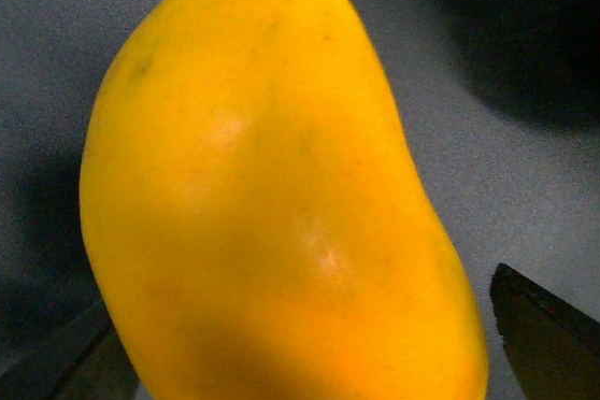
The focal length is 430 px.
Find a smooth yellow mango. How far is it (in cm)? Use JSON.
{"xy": [270, 204], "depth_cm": 6.0}
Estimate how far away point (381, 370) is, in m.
0.061
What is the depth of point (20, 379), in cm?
6.4
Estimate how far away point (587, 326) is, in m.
0.077
